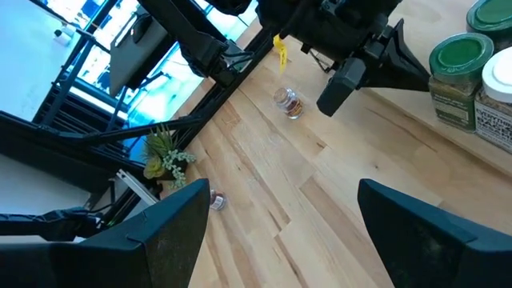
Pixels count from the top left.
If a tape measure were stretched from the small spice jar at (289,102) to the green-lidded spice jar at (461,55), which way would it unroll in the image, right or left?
right
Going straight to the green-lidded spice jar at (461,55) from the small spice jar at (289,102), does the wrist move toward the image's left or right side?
right
